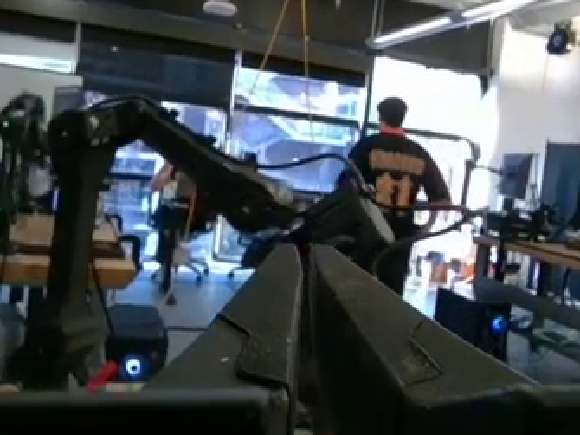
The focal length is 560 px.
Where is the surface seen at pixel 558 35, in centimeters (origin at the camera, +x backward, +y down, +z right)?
(-385.8, -125.4, 184.6)

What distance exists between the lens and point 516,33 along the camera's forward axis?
3933 mm

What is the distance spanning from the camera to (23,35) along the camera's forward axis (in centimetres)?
344.4

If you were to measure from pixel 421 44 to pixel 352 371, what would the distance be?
431.3 centimetres

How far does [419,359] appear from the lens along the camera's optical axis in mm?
66

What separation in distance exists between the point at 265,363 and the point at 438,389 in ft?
0.061

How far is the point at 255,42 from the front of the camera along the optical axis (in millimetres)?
3871

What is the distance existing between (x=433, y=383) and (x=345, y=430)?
0.097 feet

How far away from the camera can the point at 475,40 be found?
4.124 metres

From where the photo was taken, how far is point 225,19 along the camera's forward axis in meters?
3.804

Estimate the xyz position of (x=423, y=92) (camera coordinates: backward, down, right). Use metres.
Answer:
(-4.066, -0.906, 0.962)

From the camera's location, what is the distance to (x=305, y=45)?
3955 millimetres

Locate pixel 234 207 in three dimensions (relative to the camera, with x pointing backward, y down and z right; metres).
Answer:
(-0.574, -0.011, -0.057)

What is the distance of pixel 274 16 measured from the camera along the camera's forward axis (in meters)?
3.905

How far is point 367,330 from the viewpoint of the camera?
0.245 ft
